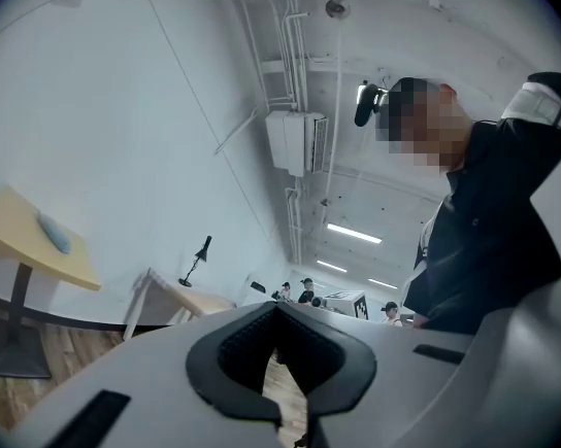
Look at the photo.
Is the spot at pixel [269, 218] set back farther from the camera than the spot at pixel [206, 97]? Reply YES or NO.
YES

Is the spot at pixel [243, 253] set back farther from the camera than the spot at pixel [217, 212]? Reply YES or NO.
YES

Is the spot at pixel [294, 230] set back farther from the camera than the spot at pixel [394, 256]? Reply YES or NO.
NO

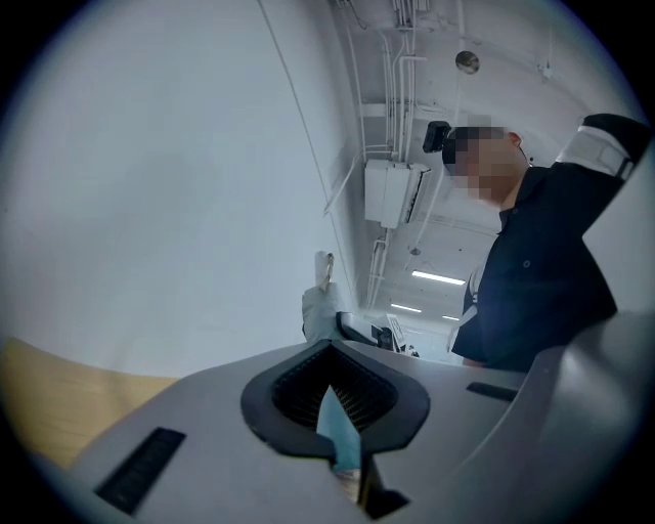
Is the spot at pixel [262, 173] set back farther from the camera than the spot at pixel [427, 324]? Reply YES or NO.
NO

Is the spot at pixel [380, 232] set back farther from the camera than the spot at pixel [330, 180]? Reply YES or NO.
YES

Is the spot at pixel [388, 243] set back farther from the camera than the spot at pixel [248, 280]? Reply YES or NO.
YES

